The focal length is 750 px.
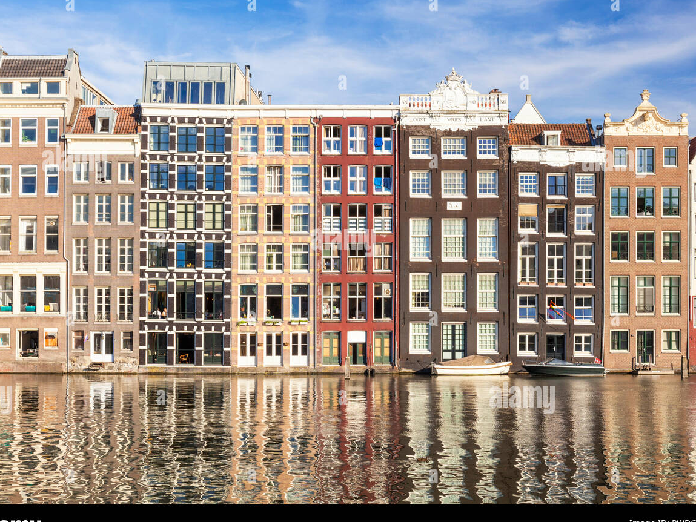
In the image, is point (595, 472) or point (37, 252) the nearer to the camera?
point (595, 472)

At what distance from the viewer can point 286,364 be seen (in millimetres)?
70556

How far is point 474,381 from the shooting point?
63.4 m

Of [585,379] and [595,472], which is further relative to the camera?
[585,379]

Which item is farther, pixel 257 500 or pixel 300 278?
pixel 300 278

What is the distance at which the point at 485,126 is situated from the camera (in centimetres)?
7184

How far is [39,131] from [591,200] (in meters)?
52.7

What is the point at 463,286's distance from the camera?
235ft

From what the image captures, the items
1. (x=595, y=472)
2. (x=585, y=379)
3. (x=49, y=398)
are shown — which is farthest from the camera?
(x=585, y=379)

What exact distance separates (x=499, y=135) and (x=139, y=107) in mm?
34856

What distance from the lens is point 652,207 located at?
73.0 metres

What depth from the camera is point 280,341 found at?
234ft

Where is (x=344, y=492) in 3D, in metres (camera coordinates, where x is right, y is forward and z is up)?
(-0.11, 22.02, -6.79)

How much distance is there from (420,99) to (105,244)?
33.0 meters

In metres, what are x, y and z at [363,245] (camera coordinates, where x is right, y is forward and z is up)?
(1.44, 71.78, 1.47)

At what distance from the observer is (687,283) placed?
72.9 metres

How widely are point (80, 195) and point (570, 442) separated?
54.2 meters

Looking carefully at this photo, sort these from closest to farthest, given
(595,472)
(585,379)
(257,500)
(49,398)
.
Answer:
(257,500) → (595,472) → (49,398) → (585,379)

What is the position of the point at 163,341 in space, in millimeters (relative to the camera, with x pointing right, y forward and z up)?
(-17365, 70508, -7602)

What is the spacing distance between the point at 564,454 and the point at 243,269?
1863 inches

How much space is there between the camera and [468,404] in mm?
45644

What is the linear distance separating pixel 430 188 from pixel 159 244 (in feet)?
86.2

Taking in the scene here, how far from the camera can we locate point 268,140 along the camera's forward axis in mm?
72456
